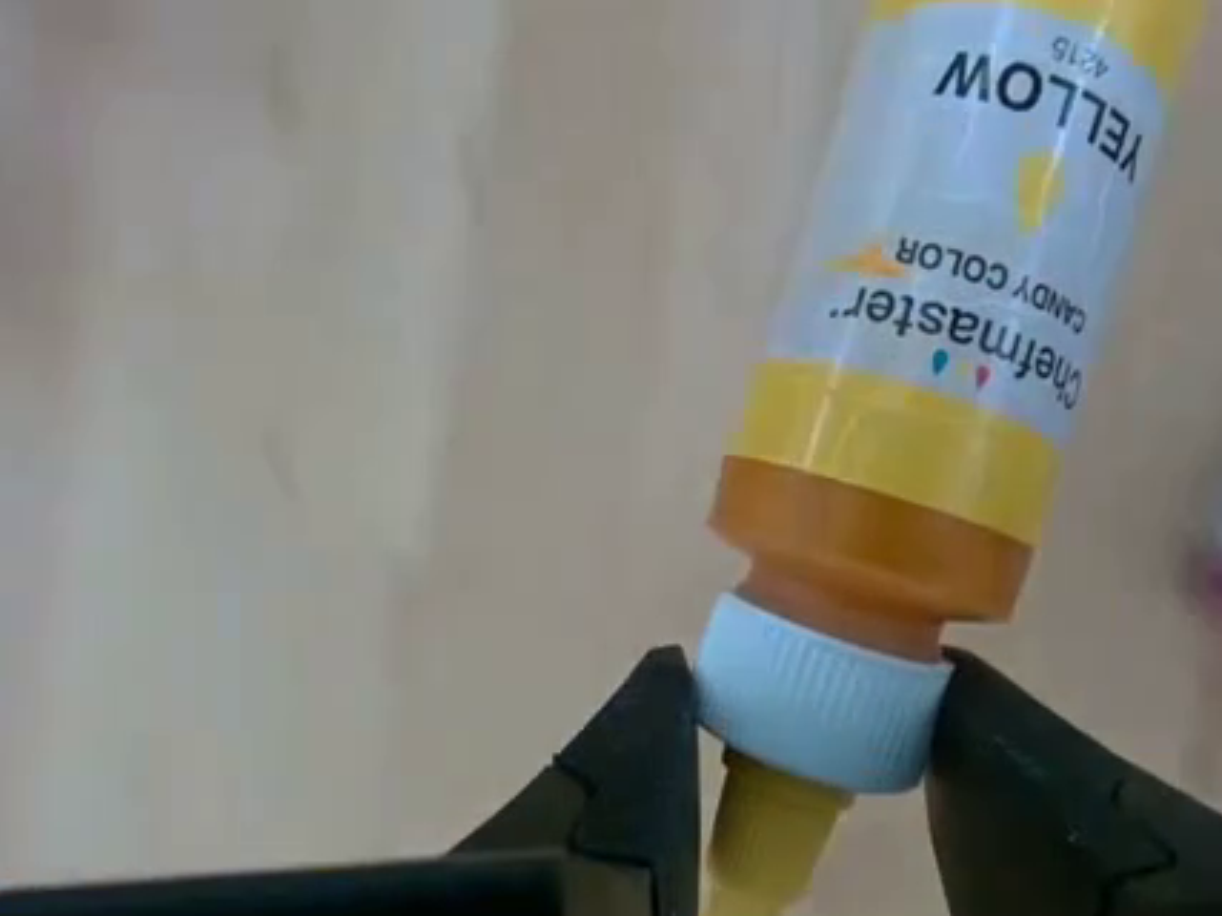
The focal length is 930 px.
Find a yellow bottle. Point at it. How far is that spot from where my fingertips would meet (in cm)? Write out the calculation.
Where the fingertips would meet: at (814, 684), depth ~ 11.0 cm
Yellow bottle: at (888, 470), depth ~ 9.0 cm
Forward = object depth - fingertip depth = 9.0 - 11.0 = -2.0 cm
Right of the fingertips ~ 0.5 cm
Down from the fingertips ~ -2.4 cm
Distance = sqrt(forward**2 + right**2 + down**2) = sqrt((-2.0)**2 + 0.5**2 + (-2.4)**2) = 3.2 cm
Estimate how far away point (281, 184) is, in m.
0.217
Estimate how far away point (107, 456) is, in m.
0.223
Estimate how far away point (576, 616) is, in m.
0.217
